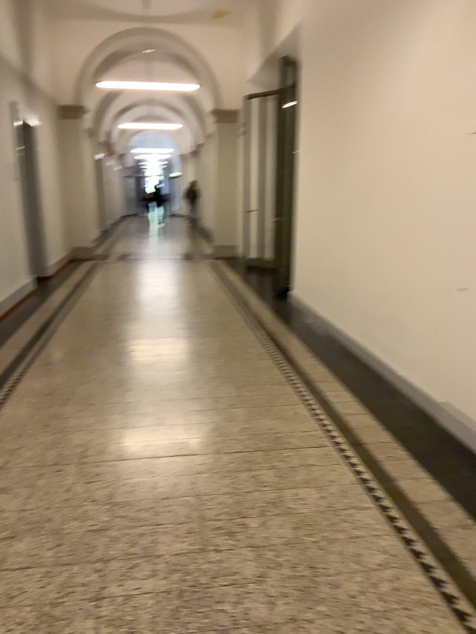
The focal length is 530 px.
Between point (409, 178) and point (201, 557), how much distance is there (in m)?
2.85

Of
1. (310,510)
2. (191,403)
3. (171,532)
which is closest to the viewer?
(171,532)

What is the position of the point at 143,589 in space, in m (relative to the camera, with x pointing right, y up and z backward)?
(-0.35, -1.00, -1.93)

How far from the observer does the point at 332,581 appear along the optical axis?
1977 millimetres

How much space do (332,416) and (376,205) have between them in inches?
72.0

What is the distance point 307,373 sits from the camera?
13.7ft

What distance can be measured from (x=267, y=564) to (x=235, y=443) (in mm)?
1021

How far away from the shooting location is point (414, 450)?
2965 millimetres

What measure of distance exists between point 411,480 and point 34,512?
1812 mm

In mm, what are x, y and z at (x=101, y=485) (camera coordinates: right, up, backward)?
(-675, -837, -2598)

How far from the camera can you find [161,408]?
352 cm

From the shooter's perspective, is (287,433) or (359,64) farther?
(359,64)

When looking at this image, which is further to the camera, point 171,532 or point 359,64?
point 359,64

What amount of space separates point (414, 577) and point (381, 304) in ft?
8.29

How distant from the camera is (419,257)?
11.9 ft

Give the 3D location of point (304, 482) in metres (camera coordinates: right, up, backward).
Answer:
(0.33, -0.84, -2.63)

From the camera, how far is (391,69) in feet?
12.9

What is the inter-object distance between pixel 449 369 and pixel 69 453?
2298 mm

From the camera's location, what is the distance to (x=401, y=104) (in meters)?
3.79

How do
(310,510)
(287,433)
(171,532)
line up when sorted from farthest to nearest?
(287,433)
(310,510)
(171,532)

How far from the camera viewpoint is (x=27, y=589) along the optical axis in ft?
6.34

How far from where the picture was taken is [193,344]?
491cm
